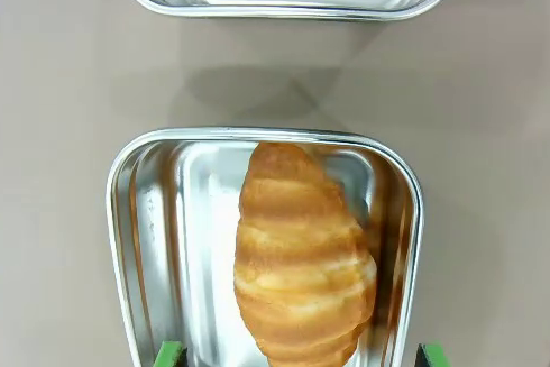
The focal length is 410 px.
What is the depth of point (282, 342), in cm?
18.4
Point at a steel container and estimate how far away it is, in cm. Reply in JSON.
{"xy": [122, 258], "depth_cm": 16.6}
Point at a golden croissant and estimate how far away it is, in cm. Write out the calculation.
Pixel: (302, 267)
Edge pixels: (234, 273), (376, 273)
Span in pixels = 376 - 234 = 142 px
Physical span ≈ 6.6 cm
Depth = focal length · physical span / span in pixels = 410 · 6.6 / 142 = 19.1 cm
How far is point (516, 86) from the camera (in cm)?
17.8
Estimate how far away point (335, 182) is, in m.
0.198
